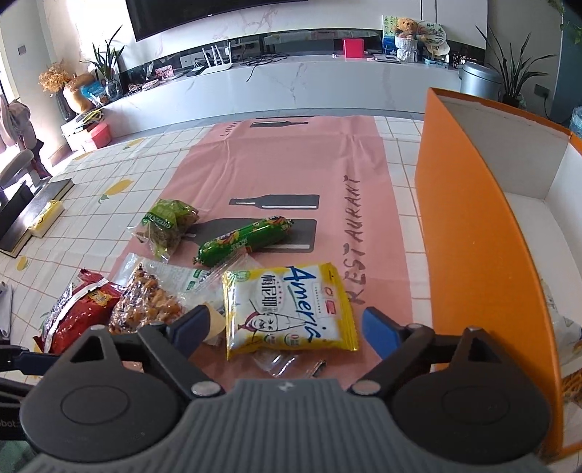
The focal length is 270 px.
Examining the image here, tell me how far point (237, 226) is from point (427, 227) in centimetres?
18.7

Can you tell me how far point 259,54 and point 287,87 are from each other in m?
0.388

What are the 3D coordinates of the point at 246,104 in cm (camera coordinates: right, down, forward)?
(-25.7, -88.4, 153.3)

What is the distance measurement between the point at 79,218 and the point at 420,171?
1.583ft

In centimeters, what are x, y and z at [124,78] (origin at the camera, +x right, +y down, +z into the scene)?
(-133.1, -136.8, 163.0)

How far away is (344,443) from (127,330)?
19.5 cm

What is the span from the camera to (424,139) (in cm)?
24.1

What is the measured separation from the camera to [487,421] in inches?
1.46

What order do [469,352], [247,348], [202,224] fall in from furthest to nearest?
1. [202,224]
2. [247,348]
3. [469,352]

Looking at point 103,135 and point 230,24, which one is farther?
point 103,135

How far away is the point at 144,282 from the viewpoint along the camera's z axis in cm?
20.1

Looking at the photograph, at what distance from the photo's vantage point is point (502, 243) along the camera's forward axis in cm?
9.2

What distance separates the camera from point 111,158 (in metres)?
0.478

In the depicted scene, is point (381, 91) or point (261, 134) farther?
point (381, 91)

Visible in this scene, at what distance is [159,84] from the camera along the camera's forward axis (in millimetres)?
1521

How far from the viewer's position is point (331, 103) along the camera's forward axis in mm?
1472

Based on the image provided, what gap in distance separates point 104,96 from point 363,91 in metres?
1.931

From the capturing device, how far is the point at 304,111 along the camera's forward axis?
1.493 m

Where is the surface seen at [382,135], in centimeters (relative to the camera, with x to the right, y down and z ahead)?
(14.5, -16.9, 37.7)

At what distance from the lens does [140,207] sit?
12.94 inches

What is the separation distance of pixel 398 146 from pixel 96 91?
232.1cm

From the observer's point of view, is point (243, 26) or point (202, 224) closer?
point (202, 224)

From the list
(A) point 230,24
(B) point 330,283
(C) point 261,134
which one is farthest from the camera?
(A) point 230,24
